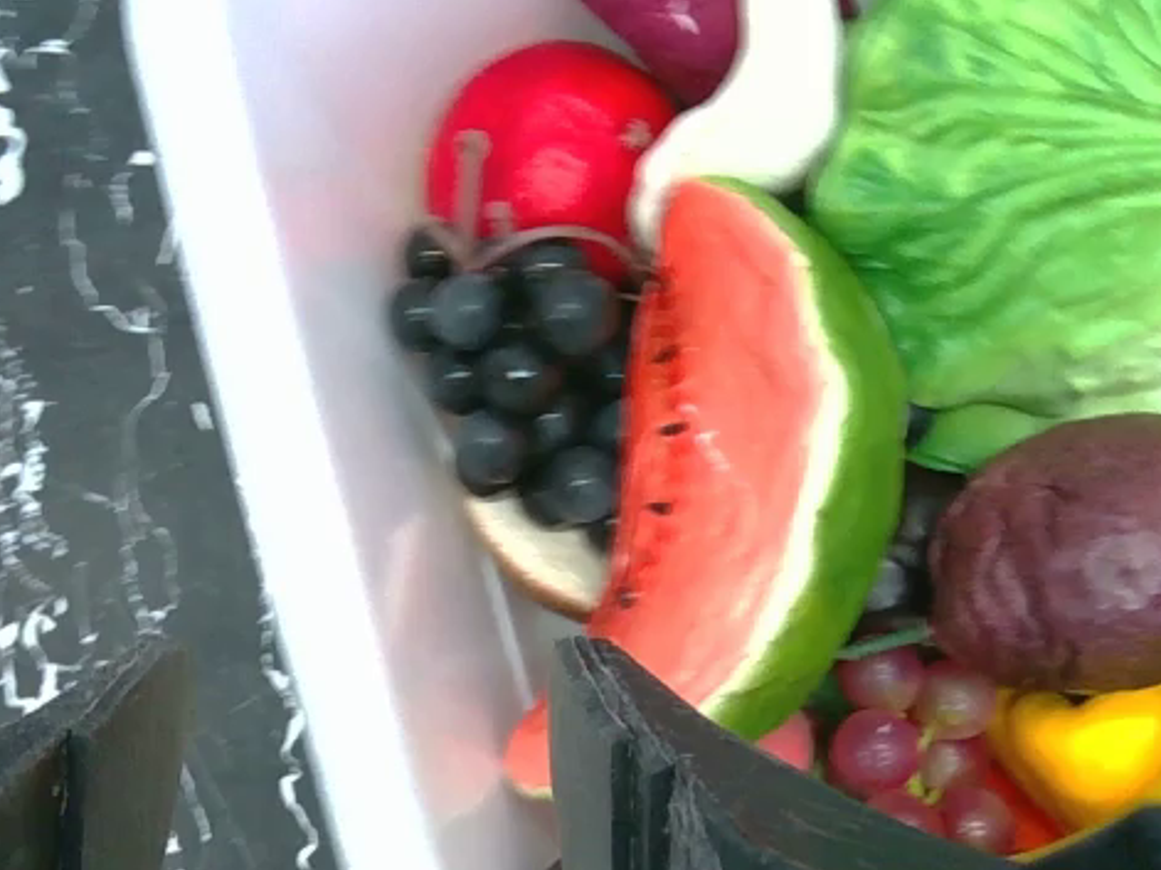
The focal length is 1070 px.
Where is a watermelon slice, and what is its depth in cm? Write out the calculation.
Location: (760, 479)
Endpoints: (626, 442), (901, 485)
Size in pixels = √((901 − 626)² + (485 − 442)²) = 278 px
Physical size ≈ 5.9 cm
Depth = focal length × physical size ÷ size in pixels = 1070 × 5.9 ÷ 278 = 22.7 cm
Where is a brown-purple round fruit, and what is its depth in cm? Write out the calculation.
Location: (1110, 548)
Endpoints: (1106, 417), (1106, 691)
Size in pixels = 691 − 417 = 274 px
Physical size ≈ 5.4 cm
Depth = focal length × physical size ÷ size in pixels = 1070 × 5.4 ÷ 274 = 21.1 cm
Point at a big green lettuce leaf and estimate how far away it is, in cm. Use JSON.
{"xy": [1144, 166], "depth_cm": 20.5}
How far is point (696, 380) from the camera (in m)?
0.235
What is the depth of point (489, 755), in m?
0.249
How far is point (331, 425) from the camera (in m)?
0.209
